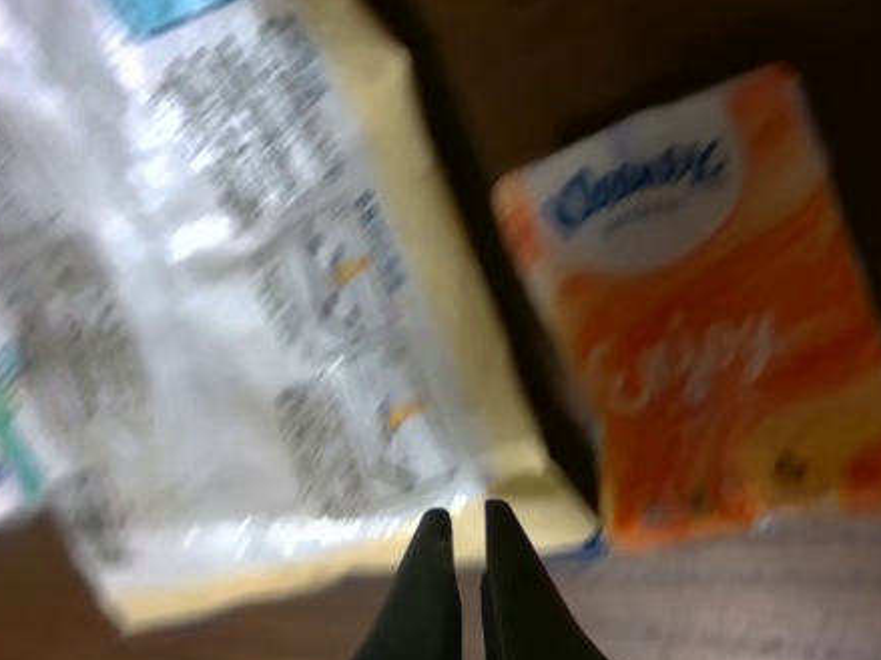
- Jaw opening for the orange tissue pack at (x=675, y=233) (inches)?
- 1.8 inches
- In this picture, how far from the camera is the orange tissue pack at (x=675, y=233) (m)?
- 0.101 metres
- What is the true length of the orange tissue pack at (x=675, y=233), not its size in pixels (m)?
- 0.066 metres
